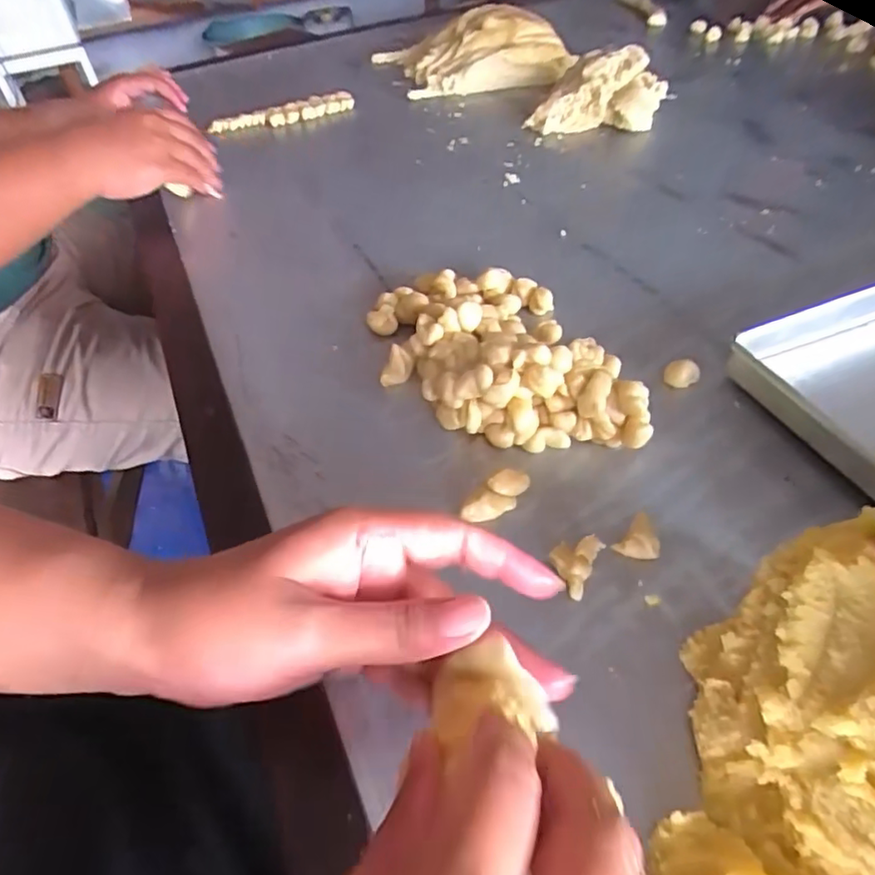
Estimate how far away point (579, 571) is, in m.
0.301
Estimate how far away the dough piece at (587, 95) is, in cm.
69.5
